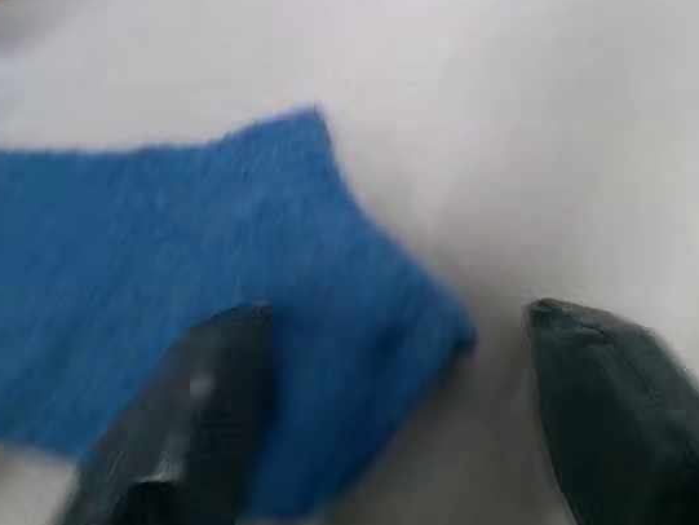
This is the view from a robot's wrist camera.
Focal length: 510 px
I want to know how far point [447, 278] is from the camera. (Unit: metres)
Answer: 0.10 m
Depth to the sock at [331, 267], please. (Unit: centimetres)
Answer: 11 cm
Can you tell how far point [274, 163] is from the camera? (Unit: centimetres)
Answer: 13 cm
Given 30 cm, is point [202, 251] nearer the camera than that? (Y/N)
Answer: Y
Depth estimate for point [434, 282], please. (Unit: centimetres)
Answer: 10 cm
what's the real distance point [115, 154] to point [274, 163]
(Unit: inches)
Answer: 2 in
